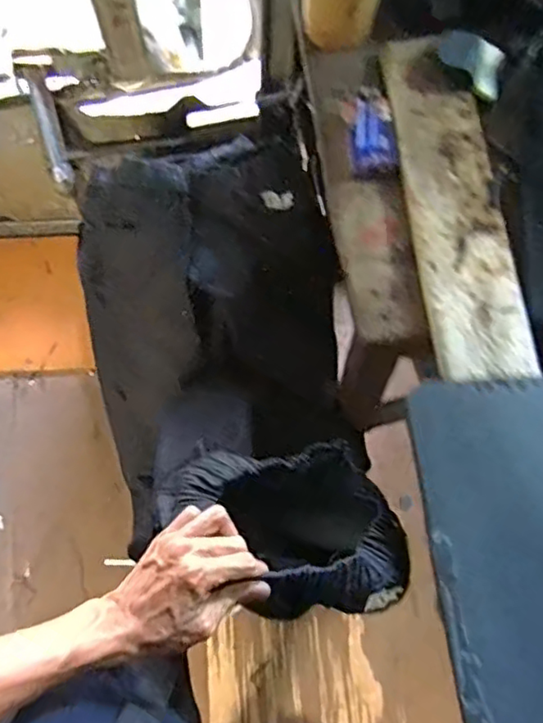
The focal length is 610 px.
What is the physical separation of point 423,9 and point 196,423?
2.118ft

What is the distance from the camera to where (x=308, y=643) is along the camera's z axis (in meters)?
1.314

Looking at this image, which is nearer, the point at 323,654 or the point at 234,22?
the point at 234,22

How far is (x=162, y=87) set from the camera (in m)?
1.233

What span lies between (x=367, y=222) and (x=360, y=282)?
77 mm

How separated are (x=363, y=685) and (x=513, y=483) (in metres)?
0.885

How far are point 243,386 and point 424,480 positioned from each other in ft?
1.323

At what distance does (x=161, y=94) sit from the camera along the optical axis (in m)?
1.242

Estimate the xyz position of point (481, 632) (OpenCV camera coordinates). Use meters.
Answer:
(0.191, 0.246, 0.560)

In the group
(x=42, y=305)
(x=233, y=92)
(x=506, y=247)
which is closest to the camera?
(x=506, y=247)

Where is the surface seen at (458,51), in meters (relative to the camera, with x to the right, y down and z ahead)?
(0.225, -0.375, 0.758)

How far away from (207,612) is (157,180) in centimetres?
67.0

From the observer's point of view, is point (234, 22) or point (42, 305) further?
point (42, 305)

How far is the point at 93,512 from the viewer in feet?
4.801

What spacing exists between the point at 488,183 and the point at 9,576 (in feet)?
4.273

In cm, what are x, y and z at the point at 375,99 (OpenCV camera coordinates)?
(12.1, -30.5, 72.6)

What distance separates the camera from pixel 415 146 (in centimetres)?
70.9

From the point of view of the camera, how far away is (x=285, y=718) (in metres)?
1.278

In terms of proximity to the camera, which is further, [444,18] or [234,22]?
[234,22]

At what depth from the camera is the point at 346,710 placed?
4.157 feet

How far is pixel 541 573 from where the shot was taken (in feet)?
1.885

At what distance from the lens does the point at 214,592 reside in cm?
49.2

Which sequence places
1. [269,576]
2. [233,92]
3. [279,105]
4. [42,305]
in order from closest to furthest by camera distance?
[269,576]
[279,105]
[233,92]
[42,305]
